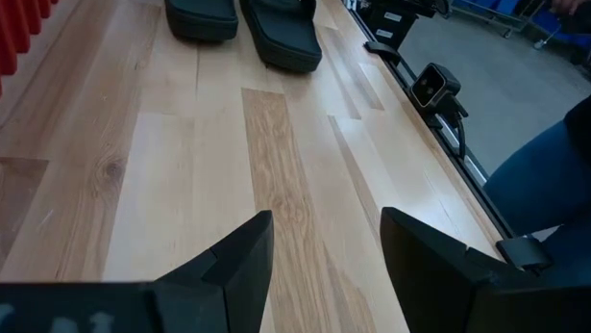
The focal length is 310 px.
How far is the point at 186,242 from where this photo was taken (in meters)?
0.194

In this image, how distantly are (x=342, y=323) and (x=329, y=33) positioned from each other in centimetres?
44.2

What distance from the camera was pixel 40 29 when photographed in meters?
0.288

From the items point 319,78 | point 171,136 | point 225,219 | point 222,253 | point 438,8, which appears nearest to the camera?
point 222,253

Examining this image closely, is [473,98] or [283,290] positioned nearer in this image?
[283,290]

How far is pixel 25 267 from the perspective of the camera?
0.159 meters

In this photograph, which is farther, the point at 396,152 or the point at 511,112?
the point at 511,112

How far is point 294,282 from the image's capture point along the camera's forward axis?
7.74 inches

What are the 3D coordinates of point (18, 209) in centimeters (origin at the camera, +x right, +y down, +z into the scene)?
(-15.6, 2.4, 17.7)

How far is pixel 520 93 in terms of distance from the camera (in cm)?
294.5

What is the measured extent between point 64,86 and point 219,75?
133 mm

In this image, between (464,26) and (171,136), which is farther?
(464,26)

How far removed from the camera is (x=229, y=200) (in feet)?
0.736

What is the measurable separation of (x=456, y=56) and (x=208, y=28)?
3.430 m

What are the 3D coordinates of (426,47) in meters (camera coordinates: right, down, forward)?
(1.275, -1.157, 2.999)

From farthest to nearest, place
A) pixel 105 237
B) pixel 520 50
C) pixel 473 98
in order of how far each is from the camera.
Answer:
pixel 520 50
pixel 473 98
pixel 105 237

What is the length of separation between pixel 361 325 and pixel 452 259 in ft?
0.480

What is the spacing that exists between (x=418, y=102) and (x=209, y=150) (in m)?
0.288

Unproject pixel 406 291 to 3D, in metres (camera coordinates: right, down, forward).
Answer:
(0.031, 0.035, 0.085)

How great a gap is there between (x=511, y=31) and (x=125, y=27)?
19.056ft

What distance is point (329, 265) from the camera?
213mm

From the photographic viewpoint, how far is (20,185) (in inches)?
7.32

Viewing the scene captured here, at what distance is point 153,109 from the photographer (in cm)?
26.3
